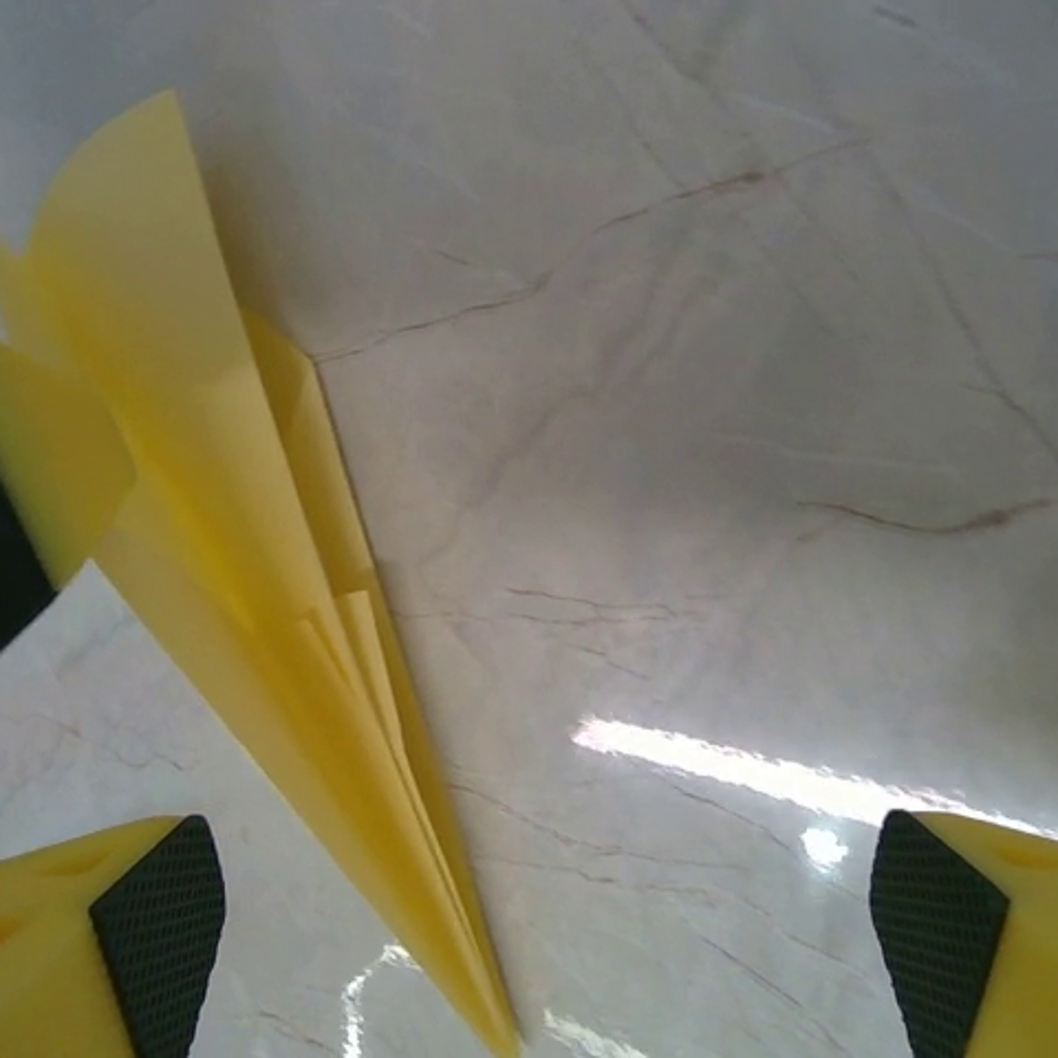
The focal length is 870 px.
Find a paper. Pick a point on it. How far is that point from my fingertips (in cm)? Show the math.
Where the fingertips would meet: at (545, 858), depth ≈ 9.3 cm
Paper: at (153, 424), depth ≈ 18.6 cm
Ahead = object depth - fingertip depth = 18.6 - 9.3 = 9.3 cm
Right of the fingertips ≈ -8.3 cm
Down from the fingertips ≈ -5.8 cm
Straight-line distance = √(ahead² + right² + down²) = √(9.3² + (-8.3)² + (-5.8)²) = 13.7 cm
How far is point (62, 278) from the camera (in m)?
0.193
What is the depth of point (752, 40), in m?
0.112
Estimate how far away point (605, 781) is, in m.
0.146
